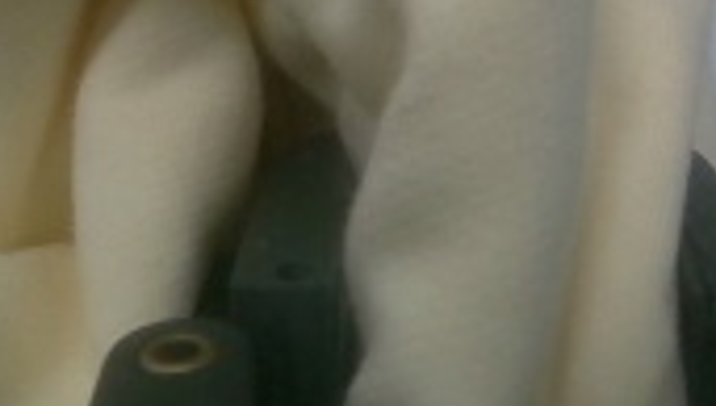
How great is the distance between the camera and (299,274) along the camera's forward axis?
0.077 metres

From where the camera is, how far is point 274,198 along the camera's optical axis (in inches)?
3.37

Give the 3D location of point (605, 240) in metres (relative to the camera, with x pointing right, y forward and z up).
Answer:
(0.022, 0.079, -0.003)

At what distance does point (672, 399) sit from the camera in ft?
0.260

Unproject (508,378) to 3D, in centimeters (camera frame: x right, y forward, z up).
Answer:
(1.2, 7.0, -1.3)

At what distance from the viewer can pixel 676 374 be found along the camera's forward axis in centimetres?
8.0

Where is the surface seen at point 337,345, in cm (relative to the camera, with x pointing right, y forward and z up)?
(-0.2, 7.5, -1.1)

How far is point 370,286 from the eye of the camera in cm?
7.3

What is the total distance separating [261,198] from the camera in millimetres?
86

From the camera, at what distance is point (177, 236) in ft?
0.282

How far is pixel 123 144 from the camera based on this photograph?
3.35 inches

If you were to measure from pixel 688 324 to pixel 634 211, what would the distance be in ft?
0.036

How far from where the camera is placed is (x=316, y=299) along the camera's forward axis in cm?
7.4
